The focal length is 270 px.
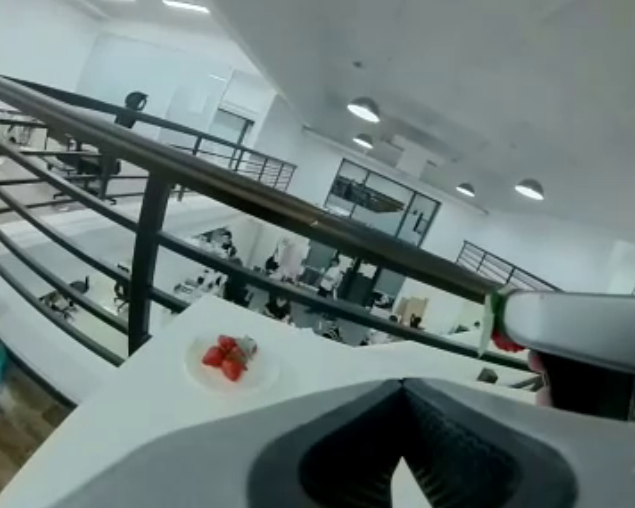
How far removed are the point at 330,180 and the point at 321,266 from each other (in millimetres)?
2801

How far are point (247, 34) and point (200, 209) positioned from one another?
2.33 meters

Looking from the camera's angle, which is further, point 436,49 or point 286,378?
point 436,49

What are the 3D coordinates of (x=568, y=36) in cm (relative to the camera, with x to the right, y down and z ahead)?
(260.6, -259.5, 166.1)

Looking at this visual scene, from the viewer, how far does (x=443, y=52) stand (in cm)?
320.2

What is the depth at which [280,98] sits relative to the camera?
535.7 centimetres

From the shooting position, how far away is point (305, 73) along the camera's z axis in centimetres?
482.8

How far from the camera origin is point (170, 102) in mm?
5057

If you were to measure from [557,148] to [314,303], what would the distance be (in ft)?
17.51

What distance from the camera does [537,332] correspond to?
8.6 cm

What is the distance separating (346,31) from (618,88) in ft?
13.70

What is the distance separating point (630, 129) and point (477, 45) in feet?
8.38

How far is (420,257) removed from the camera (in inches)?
25.92

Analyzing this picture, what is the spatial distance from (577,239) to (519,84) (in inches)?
139.83

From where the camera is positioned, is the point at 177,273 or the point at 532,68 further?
the point at 177,273

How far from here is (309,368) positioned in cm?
50.8

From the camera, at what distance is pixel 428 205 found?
25.229 ft

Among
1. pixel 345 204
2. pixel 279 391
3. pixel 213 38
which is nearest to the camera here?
pixel 279 391

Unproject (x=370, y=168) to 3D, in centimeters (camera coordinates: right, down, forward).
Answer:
(148.6, -258.3, 777.8)

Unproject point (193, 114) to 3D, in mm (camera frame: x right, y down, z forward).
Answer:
(-2581, -2691, 5130)

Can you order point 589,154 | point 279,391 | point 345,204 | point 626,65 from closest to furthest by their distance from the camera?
point 279,391 → point 626,65 → point 589,154 → point 345,204

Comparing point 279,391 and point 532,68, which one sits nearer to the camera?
point 279,391

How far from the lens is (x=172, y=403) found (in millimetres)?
345
